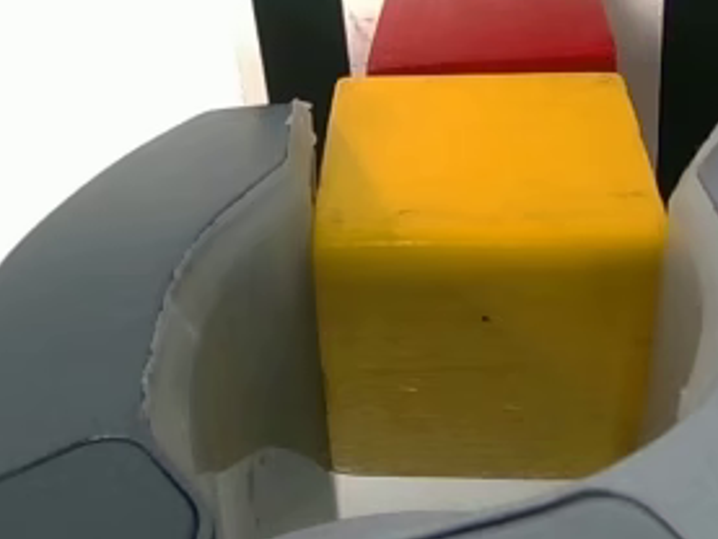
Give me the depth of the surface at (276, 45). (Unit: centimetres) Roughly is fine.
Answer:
about 20 centimetres
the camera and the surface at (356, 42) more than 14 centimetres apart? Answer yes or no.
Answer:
yes
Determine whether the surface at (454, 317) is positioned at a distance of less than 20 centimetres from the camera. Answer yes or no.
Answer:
yes
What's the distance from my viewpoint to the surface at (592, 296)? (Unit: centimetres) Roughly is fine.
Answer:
about 11 centimetres
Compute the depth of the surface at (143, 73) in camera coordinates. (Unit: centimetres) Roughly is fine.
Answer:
about 21 centimetres
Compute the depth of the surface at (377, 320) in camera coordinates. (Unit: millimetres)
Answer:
about 119 millimetres
